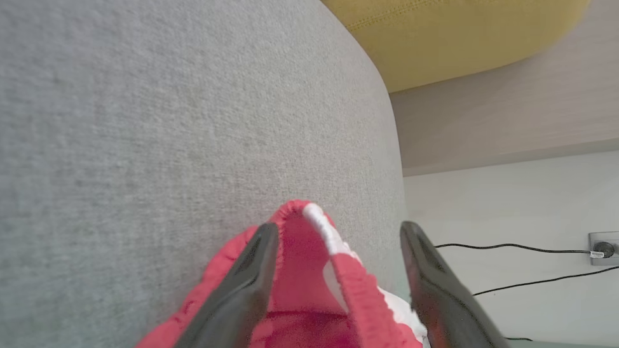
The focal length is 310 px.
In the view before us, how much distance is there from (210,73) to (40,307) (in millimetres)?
121

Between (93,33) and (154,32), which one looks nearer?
(93,33)

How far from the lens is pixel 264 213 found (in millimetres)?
183

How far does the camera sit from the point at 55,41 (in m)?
0.11

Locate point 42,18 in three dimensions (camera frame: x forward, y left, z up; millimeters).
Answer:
(104, 82, 48)

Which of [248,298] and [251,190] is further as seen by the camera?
[251,190]

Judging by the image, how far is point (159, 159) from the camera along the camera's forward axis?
0.13 meters

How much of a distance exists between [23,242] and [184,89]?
0.09m

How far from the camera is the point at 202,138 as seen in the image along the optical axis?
15.5 centimetres

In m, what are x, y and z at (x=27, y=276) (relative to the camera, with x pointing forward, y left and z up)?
(0.086, 0.078, -0.028)

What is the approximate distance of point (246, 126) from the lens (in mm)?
181

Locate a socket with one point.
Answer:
(609, 244)

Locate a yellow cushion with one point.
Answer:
(457, 15)

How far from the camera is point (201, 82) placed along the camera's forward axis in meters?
0.16

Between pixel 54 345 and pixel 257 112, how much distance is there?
0.14m

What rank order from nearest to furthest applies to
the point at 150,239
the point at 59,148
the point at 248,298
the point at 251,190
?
the point at 248,298 < the point at 59,148 < the point at 150,239 < the point at 251,190

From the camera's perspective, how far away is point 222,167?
162mm

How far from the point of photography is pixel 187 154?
0.477 ft
